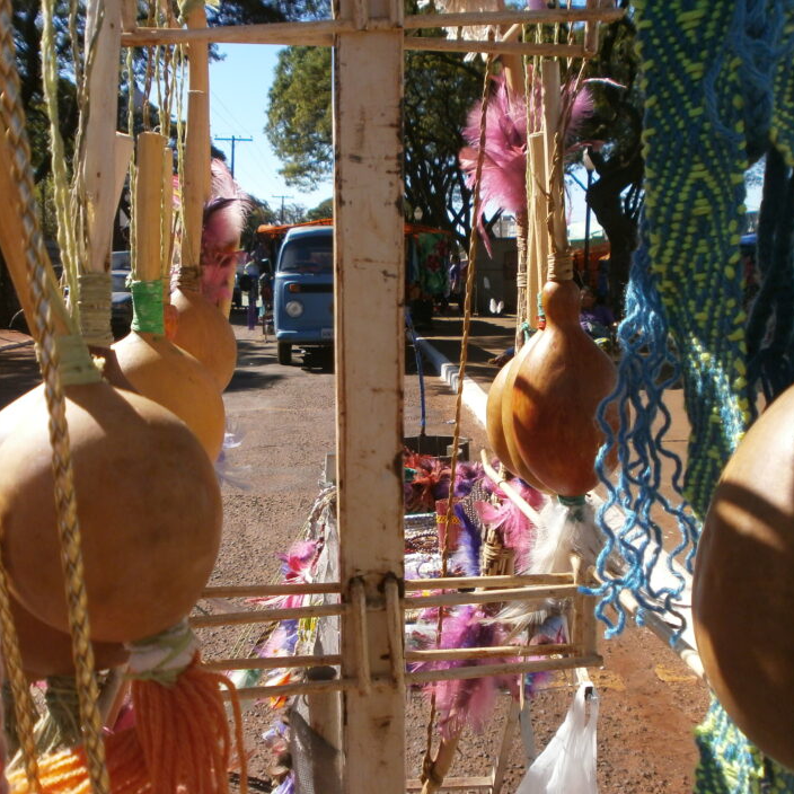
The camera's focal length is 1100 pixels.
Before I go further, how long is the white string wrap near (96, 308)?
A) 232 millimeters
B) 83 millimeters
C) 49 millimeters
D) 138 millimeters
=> C)
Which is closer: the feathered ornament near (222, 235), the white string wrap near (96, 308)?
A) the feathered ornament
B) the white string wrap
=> B)
